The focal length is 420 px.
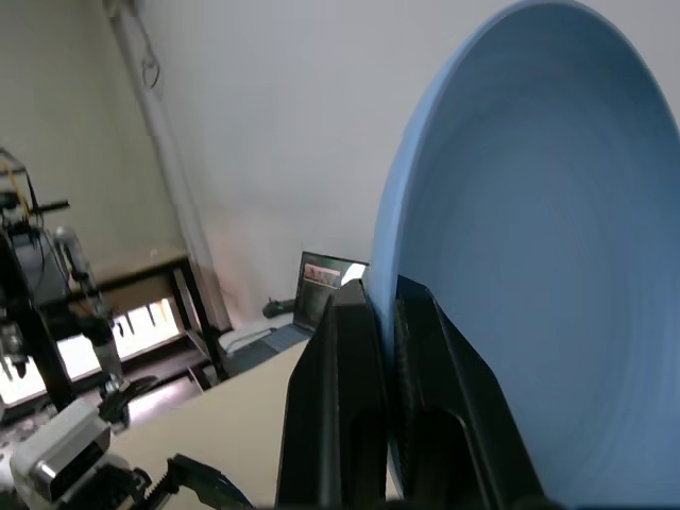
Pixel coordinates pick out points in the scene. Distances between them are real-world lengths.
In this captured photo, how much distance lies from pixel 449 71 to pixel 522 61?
0.175ft

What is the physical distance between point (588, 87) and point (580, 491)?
0.144 metres

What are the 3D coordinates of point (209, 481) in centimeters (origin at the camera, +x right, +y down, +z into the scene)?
(-8.6, 15.3, 28.1)

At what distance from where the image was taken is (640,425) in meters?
0.164

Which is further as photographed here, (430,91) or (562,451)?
(562,451)

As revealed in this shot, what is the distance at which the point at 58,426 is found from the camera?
10.48 inches

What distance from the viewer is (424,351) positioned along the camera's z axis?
0.069 metres

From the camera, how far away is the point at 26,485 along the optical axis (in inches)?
9.88

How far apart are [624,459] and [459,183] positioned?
4.92 inches

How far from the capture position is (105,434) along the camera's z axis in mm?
278

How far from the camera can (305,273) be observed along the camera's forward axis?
111.2 centimetres

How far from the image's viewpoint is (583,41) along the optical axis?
133 mm

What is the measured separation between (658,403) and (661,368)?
0.015 meters

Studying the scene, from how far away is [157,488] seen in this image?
0.286m

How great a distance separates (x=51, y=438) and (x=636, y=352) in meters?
0.325

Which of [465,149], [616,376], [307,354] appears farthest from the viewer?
[616,376]

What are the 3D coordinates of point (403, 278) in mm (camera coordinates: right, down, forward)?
(13, 5, 83)

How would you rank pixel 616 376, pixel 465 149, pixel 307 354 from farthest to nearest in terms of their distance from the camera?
pixel 616 376, pixel 465 149, pixel 307 354

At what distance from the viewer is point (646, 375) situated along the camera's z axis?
172mm

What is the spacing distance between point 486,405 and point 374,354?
0.061ft

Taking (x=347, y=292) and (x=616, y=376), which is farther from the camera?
(x=616, y=376)

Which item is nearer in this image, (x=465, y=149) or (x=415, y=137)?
(x=415, y=137)

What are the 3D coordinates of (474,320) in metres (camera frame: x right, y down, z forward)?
(0.043, 0.020, 0.132)
